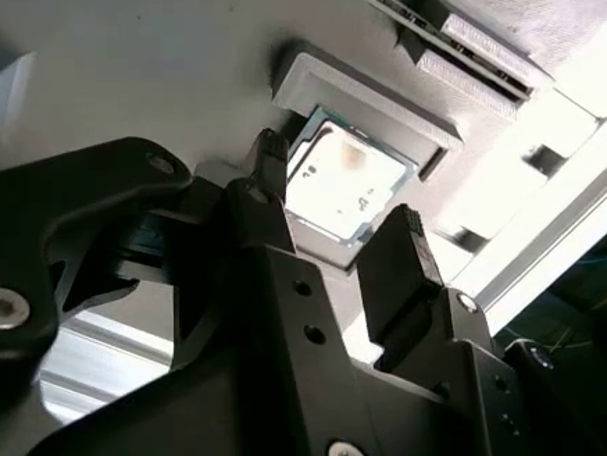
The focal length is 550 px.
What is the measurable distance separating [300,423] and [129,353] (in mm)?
198

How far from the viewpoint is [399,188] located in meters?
0.18

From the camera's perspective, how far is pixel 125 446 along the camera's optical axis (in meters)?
0.06

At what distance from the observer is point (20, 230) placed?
78 millimetres

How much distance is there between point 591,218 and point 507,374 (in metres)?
0.13

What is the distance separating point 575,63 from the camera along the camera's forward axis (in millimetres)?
176

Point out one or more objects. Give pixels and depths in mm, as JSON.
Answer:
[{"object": "cpu", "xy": [345, 182], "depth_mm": 174}]

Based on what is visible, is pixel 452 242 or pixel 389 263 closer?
pixel 389 263

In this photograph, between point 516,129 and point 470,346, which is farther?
point 516,129

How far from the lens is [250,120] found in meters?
0.17

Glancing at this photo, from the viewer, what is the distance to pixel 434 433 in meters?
0.09

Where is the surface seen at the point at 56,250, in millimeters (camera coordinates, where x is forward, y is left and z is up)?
(86, 39, -4)

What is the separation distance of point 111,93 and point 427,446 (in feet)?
0.45

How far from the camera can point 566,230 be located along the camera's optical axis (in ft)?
0.69

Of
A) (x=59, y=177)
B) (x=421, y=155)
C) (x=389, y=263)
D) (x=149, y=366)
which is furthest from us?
(x=149, y=366)

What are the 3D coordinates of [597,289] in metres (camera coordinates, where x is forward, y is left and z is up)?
(1.299, -0.697, -0.147)

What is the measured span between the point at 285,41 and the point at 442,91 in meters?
0.05

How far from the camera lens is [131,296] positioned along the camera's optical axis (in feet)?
0.71
